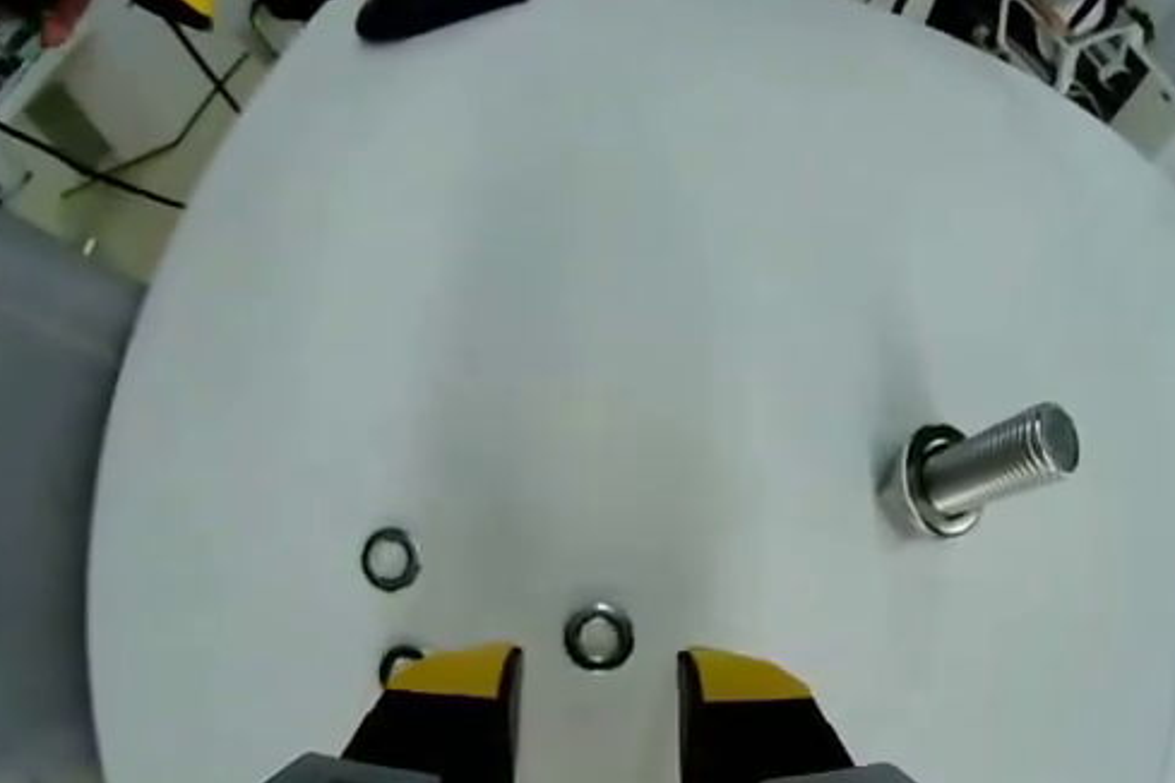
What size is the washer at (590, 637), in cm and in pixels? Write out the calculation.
Actual size ≈ 1.9 cm
Edges: (563, 637), (633, 637)
Size in pixels = 633 − 563 = 70 px
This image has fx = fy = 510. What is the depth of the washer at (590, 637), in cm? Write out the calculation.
Depth = focal length × actual size / size in pixels = 510 × 1.9 / 70 = 13.8 cm
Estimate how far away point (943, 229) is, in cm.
17.6
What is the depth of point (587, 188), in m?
0.179
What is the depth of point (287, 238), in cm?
17.8
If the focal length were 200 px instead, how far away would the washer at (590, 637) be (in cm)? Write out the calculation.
Depth = focal length × actual size / size in pixels = 200 × 1.9 / 70 = 5.4 cm
